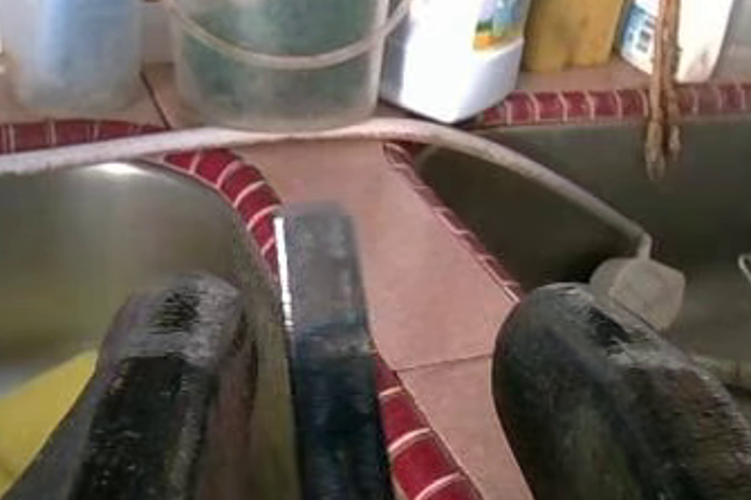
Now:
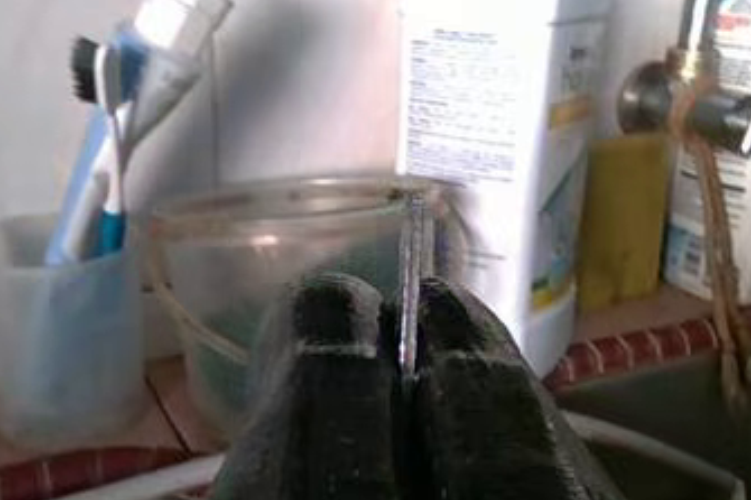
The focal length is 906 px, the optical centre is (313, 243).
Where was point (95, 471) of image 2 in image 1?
[92, 134]
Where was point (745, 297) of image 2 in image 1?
[683, 75]
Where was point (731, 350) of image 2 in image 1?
[659, 119]
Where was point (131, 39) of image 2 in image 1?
out of view
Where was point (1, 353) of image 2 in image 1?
[20, 27]
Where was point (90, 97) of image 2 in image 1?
out of view
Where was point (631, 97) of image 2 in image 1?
out of view
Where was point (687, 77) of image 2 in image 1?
out of view
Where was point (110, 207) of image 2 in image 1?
out of view
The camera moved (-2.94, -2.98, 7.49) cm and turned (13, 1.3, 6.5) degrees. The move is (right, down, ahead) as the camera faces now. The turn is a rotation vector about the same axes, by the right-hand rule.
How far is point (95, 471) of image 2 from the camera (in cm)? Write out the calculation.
Match in image 1: (92, 134)
Lens distortion: small
Corrected for the turn = (92, 134) rotated by (-13, -1.3, -6.5) degrees = (70, 367)
Disparity in y = 367 - 471 = -104 px
Pixels from centre = 367 - 243 = 124 px
Depth = (focal length * move down - pixels from centre * move ahead) / disparity = (906 * (-2.98) - 124 * 7.49) / (-104) = (-2699.88 - 928.76) / (-104) = -3628.64 / (-104) = 34.9 cm
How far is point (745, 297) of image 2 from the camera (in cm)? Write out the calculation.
Match in image 1: (683, 75)
Lens distortion: small
Corrected for the turn = (683, 75) rotated by (-13, -1.3, -6.5) degrees = (643, 244)
Disparity in x = 643 - 745 = -102 px
Pixels from centre = 643 - 313 = 330 px
Depth = (focal length * move right - pixels from centre * move ahead) / disparity = (906 * (-2.94) - 330 * 7.49) / (-102) = (-2663.64 - 2471.7) / (-102) = -5135.34 / (-102) = 50.3 cm
